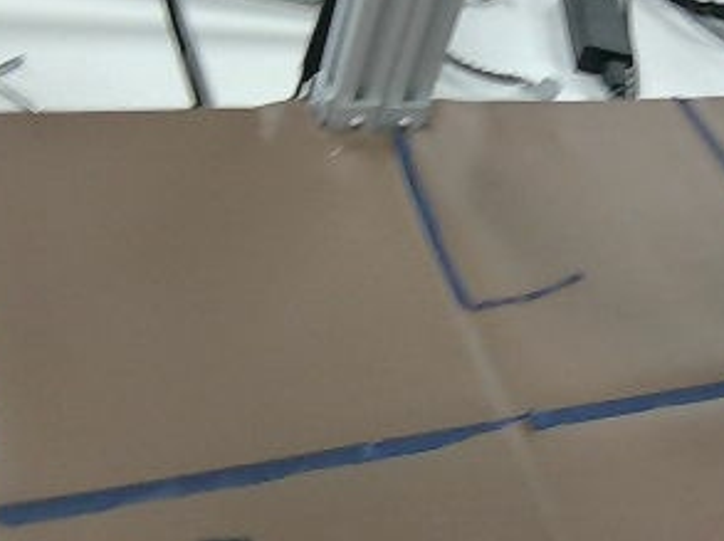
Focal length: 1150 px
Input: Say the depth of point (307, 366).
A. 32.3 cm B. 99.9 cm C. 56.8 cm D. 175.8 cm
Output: C
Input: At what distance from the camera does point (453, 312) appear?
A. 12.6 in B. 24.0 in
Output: B
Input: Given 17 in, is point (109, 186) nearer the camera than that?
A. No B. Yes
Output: A
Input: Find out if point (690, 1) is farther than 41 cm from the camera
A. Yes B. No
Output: A
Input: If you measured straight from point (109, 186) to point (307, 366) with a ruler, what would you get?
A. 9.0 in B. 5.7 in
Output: B
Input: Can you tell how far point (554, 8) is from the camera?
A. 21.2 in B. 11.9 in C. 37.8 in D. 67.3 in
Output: C
